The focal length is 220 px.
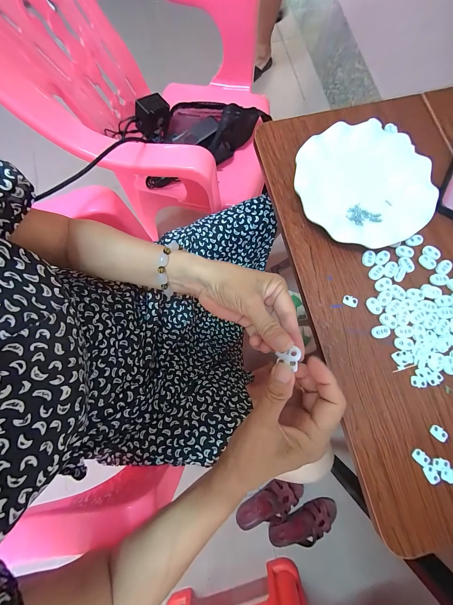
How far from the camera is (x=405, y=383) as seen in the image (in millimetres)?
280

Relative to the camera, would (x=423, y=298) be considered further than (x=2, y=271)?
Yes

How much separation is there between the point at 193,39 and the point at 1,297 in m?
0.776

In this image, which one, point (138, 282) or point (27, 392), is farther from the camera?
point (138, 282)

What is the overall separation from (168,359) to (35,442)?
0.236m

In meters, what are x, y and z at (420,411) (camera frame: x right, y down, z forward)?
(0.238, 0.133, 0.274)

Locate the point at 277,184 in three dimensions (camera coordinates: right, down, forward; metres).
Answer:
(0.076, -0.175, 0.333)

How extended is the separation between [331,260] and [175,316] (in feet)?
0.917

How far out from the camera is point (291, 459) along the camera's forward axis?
187 millimetres

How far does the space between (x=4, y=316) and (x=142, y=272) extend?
12.9 cm

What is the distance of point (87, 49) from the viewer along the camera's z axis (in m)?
0.477

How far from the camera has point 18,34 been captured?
0.369 meters

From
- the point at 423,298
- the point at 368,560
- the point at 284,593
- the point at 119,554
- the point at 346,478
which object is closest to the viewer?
the point at 119,554

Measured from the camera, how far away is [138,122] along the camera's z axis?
1.908ft

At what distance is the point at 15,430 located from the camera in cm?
17.1

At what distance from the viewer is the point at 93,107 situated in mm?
486

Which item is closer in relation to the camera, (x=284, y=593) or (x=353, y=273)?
(x=353, y=273)

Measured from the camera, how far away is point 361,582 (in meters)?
0.697

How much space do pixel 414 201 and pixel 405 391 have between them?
10.21 inches

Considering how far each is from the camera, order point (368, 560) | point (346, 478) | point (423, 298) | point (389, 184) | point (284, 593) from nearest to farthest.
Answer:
point (423, 298) < point (389, 184) < point (346, 478) < point (284, 593) < point (368, 560)

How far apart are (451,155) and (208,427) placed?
58.2cm

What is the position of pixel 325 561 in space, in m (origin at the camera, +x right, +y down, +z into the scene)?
(0.330, 0.864, 0.750)

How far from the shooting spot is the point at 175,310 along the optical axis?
0.425 metres
